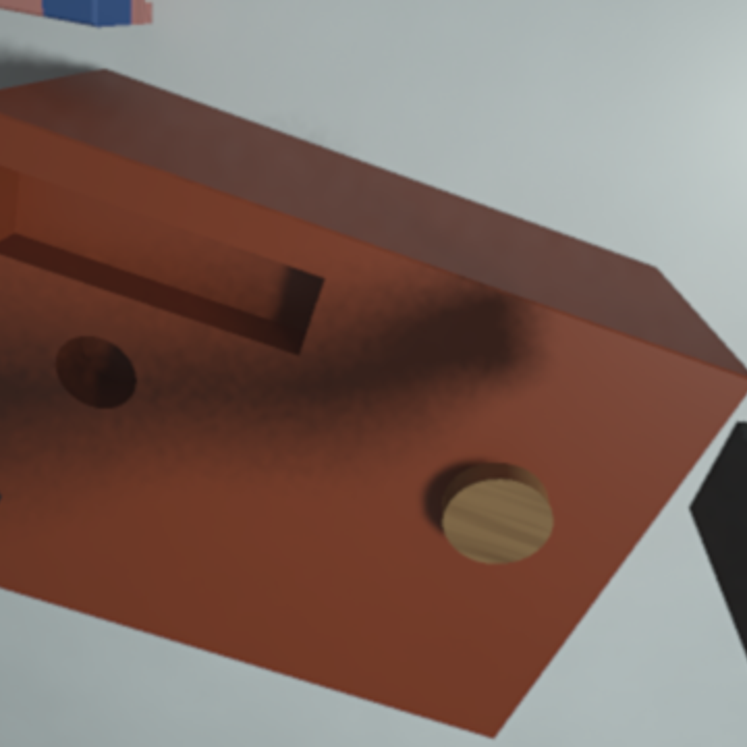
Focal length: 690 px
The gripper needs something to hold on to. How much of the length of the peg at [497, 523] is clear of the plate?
0.6 centimeters
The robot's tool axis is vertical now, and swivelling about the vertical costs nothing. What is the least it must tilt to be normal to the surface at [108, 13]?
90°
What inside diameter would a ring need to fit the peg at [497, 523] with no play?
2.4 centimeters
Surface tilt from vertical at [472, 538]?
90°
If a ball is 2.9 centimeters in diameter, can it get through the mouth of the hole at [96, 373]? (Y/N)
N
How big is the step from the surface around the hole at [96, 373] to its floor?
1.3 centimeters
